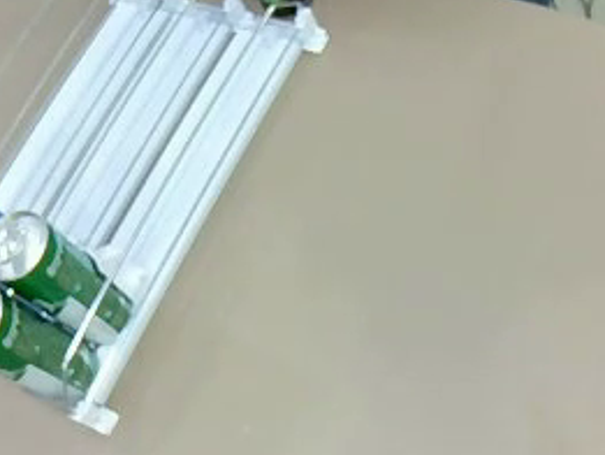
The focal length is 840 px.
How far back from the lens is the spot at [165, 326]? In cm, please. Estimated at 64.0 cm.
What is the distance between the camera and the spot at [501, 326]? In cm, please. Depth: 56.5 cm.
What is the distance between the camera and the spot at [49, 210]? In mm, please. About 715 mm.
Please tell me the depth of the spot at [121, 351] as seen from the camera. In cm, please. The spot at [121, 351] sits about 63.5 cm away.
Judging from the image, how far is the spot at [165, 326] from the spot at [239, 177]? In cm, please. I get 13.4 cm.
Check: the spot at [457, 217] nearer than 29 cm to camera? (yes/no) No.
